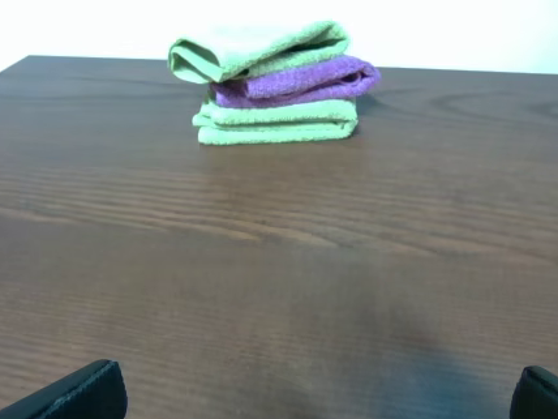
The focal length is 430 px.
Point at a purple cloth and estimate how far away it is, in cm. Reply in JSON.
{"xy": [339, 78], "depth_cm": 41.8}
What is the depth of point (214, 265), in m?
0.31
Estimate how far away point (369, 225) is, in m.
0.34
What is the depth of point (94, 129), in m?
0.46
